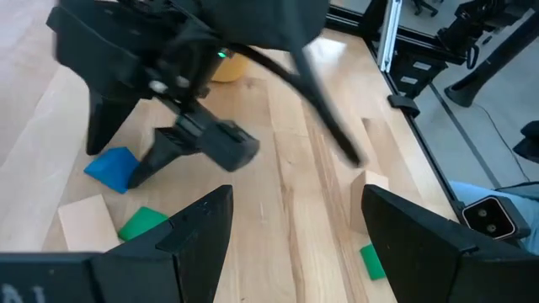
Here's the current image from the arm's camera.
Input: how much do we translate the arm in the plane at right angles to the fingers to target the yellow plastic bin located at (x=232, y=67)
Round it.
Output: 0.06 m left and 0.04 m up.
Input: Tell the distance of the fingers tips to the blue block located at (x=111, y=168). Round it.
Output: 0.18 m.
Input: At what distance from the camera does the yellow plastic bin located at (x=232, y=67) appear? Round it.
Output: 0.32 m.
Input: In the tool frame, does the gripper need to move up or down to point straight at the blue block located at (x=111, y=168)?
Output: Down.
